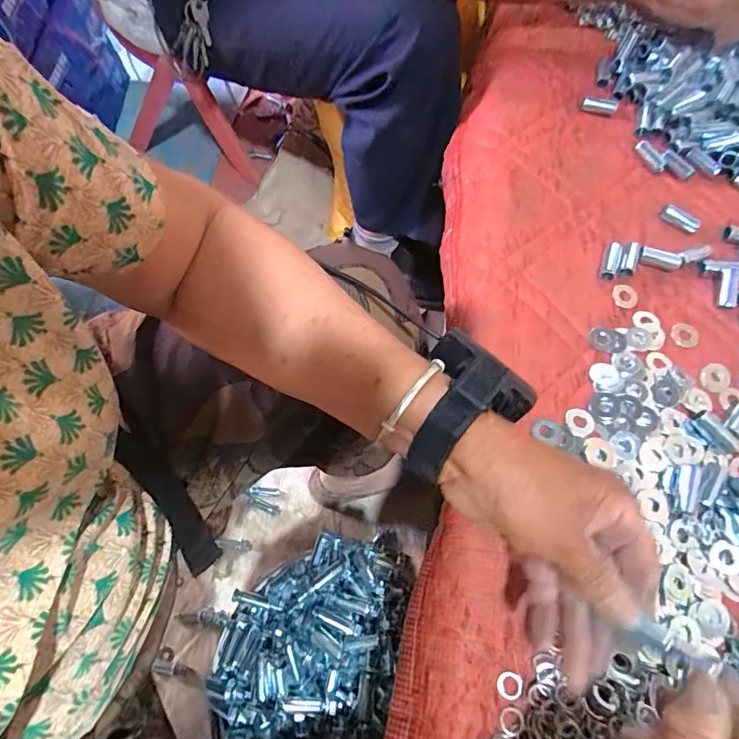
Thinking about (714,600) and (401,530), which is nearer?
(714,600)

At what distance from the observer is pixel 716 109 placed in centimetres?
46.5

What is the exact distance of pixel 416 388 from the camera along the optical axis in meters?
0.28

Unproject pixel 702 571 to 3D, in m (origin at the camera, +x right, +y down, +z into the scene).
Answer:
(0.221, 0.134, 0.317)

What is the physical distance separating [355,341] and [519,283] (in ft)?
0.60

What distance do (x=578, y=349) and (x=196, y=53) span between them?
67.1 cm

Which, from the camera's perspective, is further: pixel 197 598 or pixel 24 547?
pixel 197 598

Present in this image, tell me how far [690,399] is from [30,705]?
0.49 metres

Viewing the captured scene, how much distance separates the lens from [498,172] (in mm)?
461

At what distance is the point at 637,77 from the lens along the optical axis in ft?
1.59

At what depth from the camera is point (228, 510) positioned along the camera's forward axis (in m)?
0.78

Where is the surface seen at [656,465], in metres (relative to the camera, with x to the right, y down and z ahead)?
(0.206, 0.069, 0.342)

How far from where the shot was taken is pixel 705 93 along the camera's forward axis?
468 mm

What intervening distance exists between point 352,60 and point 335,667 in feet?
2.11

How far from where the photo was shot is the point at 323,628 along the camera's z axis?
1.498ft

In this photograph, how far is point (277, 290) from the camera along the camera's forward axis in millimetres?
300

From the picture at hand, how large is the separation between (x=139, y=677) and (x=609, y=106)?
66.2cm

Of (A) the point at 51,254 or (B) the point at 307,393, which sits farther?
(B) the point at 307,393

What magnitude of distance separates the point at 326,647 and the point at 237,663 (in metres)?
0.09

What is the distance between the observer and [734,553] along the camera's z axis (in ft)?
1.05

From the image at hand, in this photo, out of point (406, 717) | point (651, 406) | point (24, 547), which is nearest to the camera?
point (24, 547)

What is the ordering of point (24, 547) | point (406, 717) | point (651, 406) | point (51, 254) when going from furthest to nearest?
point (651, 406) > point (406, 717) > point (24, 547) > point (51, 254)

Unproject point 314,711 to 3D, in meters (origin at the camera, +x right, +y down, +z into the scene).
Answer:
(-0.048, 0.301, 0.419)
